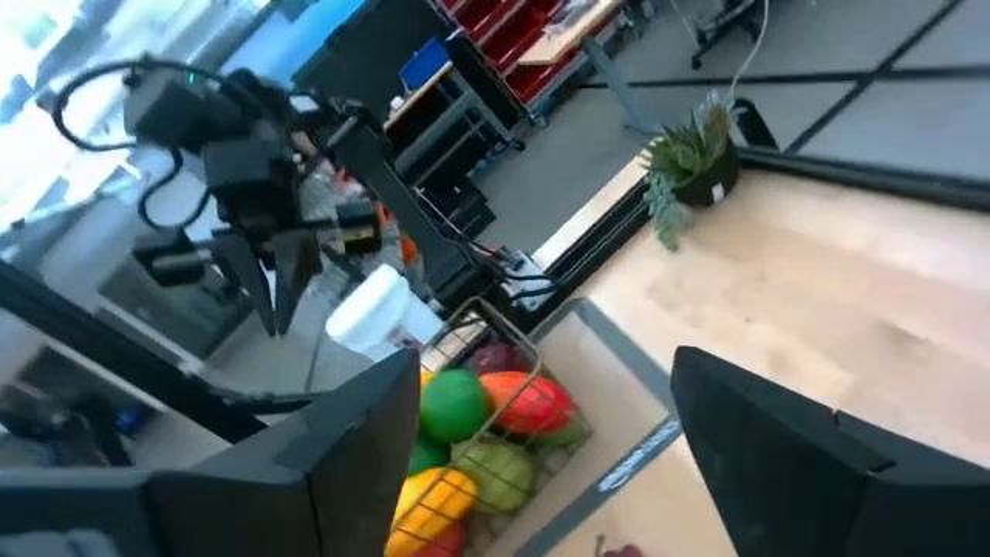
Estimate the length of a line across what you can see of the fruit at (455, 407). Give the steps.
Real size ≈ 6.7 cm
Endpoints: (455, 370), (455, 441)
Size in pixels = 441 − 370 = 71 px
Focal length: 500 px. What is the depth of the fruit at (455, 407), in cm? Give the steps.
Depth = focal length × real size / size in pixels = 500 × 6.7 / 71 = 47.2 cm
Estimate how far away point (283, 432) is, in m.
0.067
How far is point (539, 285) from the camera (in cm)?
72.8
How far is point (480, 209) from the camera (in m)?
3.673
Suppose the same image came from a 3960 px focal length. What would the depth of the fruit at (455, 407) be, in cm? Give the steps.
Depth = focal length × real size / size in pixels = 3960 × 6.7 / 71 = 373.7 cm
